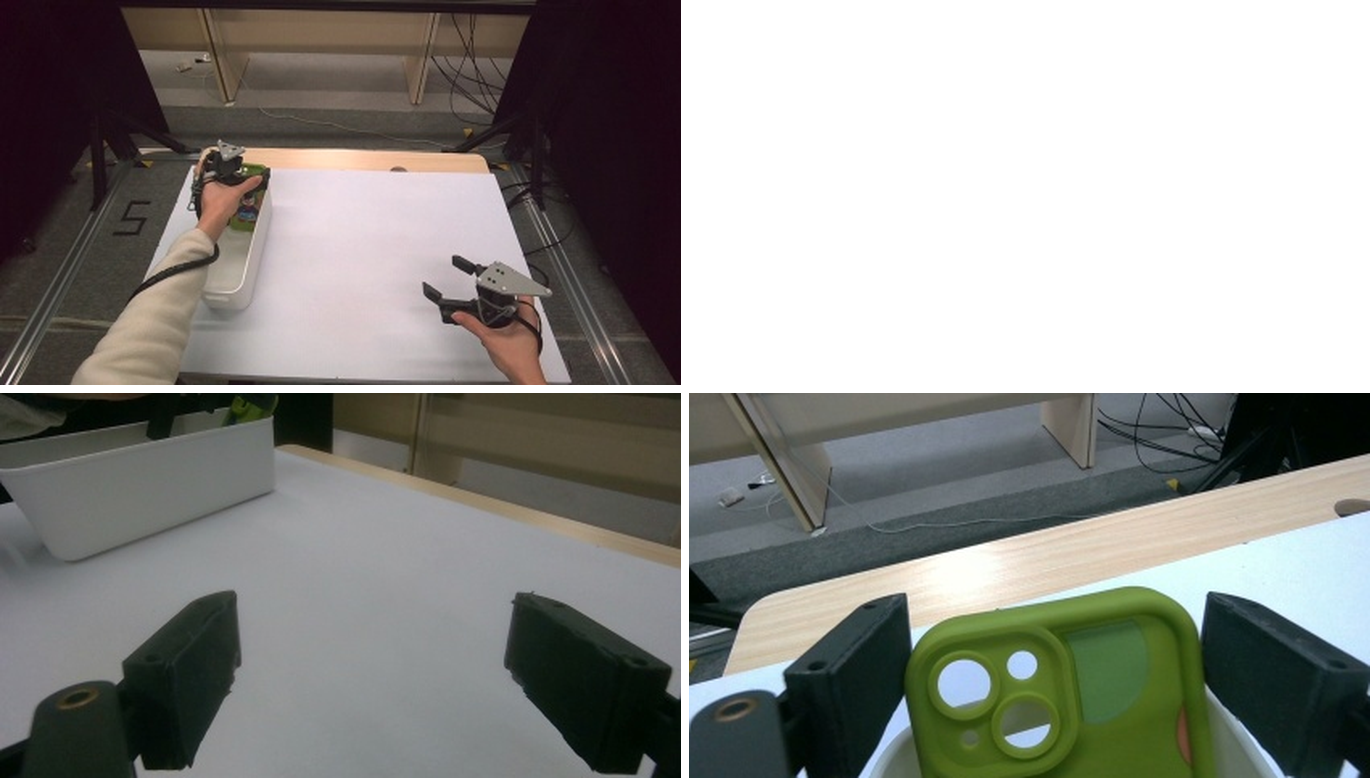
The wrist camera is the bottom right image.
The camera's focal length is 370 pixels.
The green phone case at x=1066, y=694 sits 3.5 inches from the camera.
The surface at x=1272, y=535 sits 12.9 inches from the camera.
The surface at x=964, y=413 sits 55.7 inches from the camera.
The surface at x=1089, y=570 sits 12.2 inches from the camera.
The surface at x=872, y=515 sits 59.9 inches from the camera.
The surface at x=955, y=404 sits 54.1 inches from the camera.
